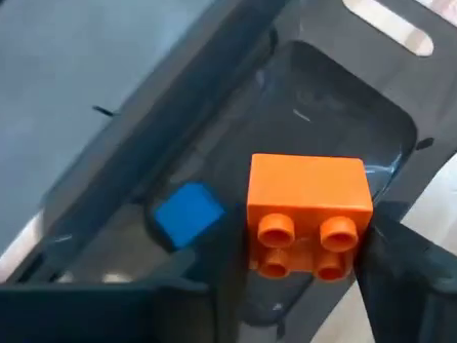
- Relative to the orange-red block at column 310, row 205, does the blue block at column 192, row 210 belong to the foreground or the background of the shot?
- The background.
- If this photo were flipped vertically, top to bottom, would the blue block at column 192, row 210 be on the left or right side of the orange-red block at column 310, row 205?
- Left.
